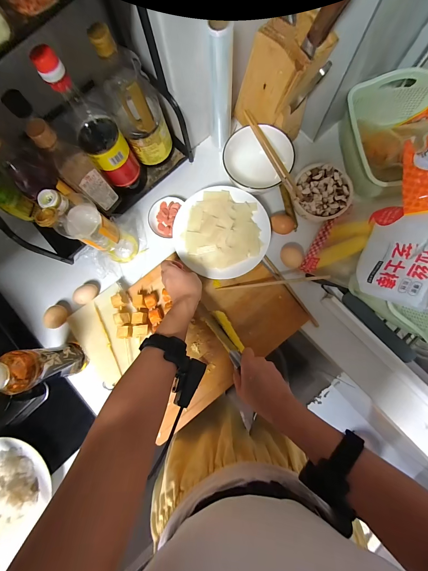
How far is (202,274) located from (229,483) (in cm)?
35.4

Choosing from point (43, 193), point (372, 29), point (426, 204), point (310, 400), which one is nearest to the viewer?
point (43, 193)

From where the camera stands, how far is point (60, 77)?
341mm

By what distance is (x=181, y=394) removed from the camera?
35.9 cm

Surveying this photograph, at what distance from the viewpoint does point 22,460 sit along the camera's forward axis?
49.4 cm

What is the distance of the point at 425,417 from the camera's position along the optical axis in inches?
19.85

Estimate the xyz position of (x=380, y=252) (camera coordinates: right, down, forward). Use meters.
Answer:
(0.296, -0.058, 0.438)

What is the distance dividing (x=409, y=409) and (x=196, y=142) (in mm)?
770

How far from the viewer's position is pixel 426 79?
517mm

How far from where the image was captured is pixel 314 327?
1.802ft

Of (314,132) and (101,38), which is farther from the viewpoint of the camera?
(314,132)

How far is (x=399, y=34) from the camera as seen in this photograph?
534 mm

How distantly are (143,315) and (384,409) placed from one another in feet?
1.802

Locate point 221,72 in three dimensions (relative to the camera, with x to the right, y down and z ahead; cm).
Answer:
(1.3, -37.3, 43.2)

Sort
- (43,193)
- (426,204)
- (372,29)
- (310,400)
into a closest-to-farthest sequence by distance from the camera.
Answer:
1. (43,193)
2. (426,204)
3. (372,29)
4. (310,400)

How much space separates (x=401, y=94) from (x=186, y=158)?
52.7 cm

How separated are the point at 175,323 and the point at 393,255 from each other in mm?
392

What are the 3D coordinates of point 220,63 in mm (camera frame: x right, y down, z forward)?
(10, -375, 417)

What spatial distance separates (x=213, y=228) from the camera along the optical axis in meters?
0.528

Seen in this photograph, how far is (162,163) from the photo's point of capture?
23.71 inches

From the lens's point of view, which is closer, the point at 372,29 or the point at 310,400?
the point at 372,29

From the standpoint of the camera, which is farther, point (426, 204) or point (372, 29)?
point (372, 29)

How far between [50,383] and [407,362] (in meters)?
0.777
